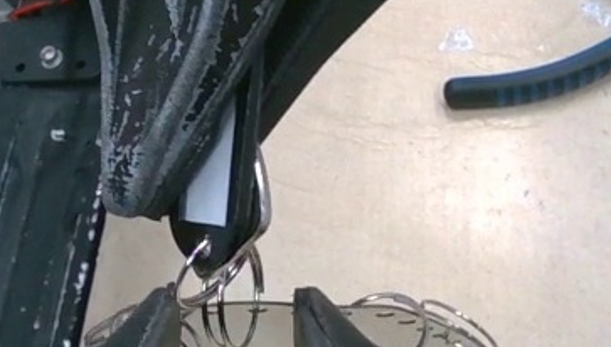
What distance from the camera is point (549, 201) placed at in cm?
33.9

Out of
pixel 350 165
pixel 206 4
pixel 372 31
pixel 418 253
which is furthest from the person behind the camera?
pixel 372 31

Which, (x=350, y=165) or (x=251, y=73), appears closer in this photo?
(x=251, y=73)

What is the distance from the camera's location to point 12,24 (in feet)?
1.44

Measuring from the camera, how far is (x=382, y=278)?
0.34 metres

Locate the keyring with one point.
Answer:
[224,196]

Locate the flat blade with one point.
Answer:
[398,325]

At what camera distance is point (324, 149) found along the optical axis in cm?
37.2

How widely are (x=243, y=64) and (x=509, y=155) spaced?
26.5cm

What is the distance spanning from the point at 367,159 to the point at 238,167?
25.5 centimetres

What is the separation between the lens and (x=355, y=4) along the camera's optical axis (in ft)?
0.36

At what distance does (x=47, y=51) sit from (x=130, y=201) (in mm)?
329

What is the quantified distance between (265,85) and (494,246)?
0.24 metres

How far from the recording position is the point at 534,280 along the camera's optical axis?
325 mm

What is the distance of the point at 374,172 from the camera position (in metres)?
0.36

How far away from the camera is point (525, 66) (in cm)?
37.0

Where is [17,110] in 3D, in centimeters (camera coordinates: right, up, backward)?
(-16.9, 3.7, -41.5)

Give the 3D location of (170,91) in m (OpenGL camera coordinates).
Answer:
(-0.021, 0.013, -0.111)

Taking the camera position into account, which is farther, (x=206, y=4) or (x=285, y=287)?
(x=285, y=287)
